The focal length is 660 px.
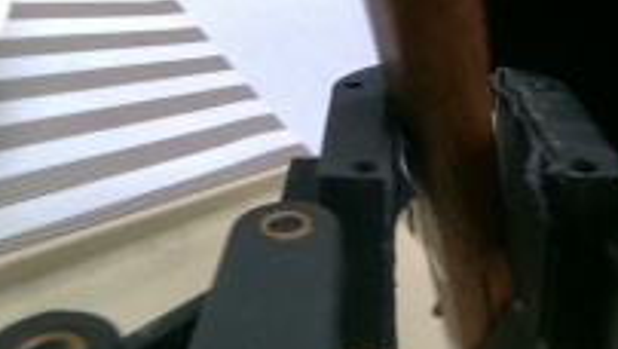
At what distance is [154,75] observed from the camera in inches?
12.61

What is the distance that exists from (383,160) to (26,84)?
228 mm

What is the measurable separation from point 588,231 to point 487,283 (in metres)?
0.04

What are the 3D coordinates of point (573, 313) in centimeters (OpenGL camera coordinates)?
(3.2, -1.7, -7.9)

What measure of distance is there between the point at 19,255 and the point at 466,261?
146 mm

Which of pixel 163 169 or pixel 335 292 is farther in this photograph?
pixel 163 169

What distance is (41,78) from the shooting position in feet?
0.91

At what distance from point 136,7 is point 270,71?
0.08 metres

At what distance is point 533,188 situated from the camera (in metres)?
0.08

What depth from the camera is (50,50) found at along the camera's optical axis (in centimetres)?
29.2

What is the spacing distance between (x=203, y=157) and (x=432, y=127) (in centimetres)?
21.9

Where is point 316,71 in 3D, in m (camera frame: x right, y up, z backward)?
(0.006, 0.064, -0.411)

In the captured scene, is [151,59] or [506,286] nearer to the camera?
[506,286]

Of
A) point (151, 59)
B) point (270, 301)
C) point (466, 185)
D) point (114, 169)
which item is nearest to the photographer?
point (270, 301)

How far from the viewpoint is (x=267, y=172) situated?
0.29 metres

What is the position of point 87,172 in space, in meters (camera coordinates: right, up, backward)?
(-0.082, 0.001, -0.257)

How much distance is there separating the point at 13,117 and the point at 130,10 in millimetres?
111

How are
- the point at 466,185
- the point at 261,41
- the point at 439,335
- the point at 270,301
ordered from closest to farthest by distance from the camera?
the point at 270,301 < the point at 466,185 < the point at 439,335 < the point at 261,41

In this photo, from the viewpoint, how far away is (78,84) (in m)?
0.29

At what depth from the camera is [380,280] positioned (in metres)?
0.08

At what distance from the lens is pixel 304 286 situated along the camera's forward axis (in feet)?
0.21

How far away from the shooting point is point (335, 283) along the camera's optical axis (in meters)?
0.06

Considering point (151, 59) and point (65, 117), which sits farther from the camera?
point (151, 59)
